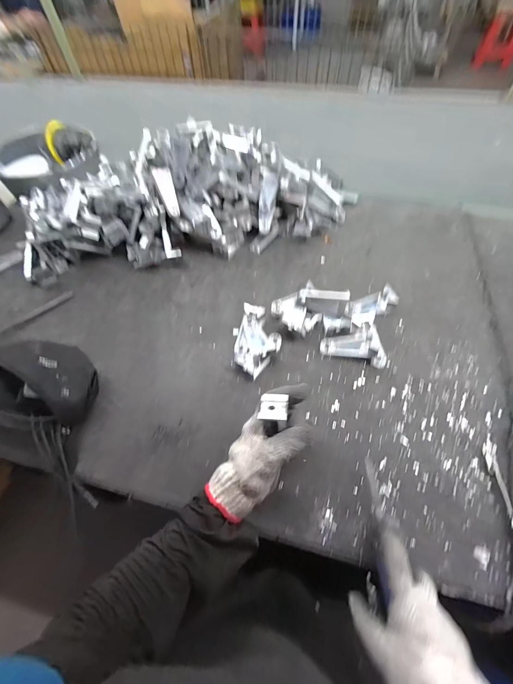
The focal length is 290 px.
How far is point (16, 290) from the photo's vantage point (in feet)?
2.12

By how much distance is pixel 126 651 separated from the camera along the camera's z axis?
0.27 meters

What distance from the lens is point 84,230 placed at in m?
0.65

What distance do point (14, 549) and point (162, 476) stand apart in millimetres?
983

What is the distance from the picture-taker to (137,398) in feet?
1.62

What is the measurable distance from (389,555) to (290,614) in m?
0.19

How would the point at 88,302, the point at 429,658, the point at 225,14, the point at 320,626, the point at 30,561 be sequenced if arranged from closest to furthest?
the point at 429,658, the point at 320,626, the point at 88,302, the point at 30,561, the point at 225,14

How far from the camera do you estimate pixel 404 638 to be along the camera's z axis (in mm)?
283

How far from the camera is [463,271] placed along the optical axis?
0.63m

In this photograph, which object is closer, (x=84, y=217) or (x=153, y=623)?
(x=153, y=623)

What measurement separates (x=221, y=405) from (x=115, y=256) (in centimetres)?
47.4

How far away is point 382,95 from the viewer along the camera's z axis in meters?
1.35

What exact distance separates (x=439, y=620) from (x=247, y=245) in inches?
26.75

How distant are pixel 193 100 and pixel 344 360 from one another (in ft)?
5.47

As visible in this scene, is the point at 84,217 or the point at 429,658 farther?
the point at 84,217

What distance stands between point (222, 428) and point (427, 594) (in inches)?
12.37

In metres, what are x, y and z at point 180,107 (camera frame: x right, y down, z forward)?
(-0.381, -1.180, 1.463)

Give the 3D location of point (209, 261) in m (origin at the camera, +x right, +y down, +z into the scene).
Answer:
(-0.110, -0.187, 0.674)

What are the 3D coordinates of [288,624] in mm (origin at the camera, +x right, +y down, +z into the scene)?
(43, 385, 395)

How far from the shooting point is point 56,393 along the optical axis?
43.9cm

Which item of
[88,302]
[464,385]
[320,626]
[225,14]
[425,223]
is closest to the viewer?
[320,626]

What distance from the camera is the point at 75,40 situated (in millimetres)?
1519

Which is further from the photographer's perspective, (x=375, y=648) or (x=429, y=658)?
(x=375, y=648)
